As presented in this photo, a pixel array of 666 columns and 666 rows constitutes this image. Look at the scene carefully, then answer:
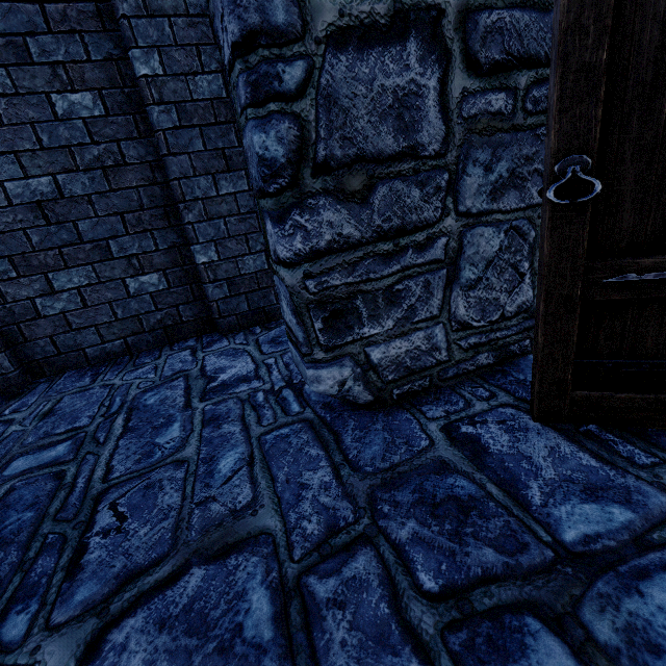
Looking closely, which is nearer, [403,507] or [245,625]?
[245,625]

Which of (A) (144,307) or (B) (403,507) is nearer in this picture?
(B) (403,507)

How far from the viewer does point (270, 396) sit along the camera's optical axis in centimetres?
216

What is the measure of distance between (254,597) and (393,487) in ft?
2.01

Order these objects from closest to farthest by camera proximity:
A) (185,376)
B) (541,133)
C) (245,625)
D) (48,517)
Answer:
(245,625) → (48,517) → (541,133) → (185,376)

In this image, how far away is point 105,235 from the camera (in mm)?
3031

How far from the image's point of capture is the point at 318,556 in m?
1.14

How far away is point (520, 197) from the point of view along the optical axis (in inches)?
67.2

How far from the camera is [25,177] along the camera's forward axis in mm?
2729

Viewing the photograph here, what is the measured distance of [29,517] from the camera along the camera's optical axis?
153 centimetres

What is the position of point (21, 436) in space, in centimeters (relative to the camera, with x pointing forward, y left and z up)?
(223, 209, -69)

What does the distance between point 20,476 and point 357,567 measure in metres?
1.95

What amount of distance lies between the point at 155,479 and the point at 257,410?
63 centimetres

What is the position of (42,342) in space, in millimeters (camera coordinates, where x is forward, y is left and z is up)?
(3107, 2714, -92)

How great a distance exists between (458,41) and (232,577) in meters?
2.21

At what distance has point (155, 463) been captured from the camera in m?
1.74

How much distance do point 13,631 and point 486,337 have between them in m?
2.29

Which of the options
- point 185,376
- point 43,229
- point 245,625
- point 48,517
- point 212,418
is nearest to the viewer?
point 245,625

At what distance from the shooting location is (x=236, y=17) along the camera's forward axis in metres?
1.16

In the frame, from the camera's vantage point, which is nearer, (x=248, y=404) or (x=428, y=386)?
(x=428, y=386)

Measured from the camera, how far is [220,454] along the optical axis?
5.65 feet

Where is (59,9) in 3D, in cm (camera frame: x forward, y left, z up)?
(252, 207, 244)

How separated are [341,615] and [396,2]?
2.09 metres
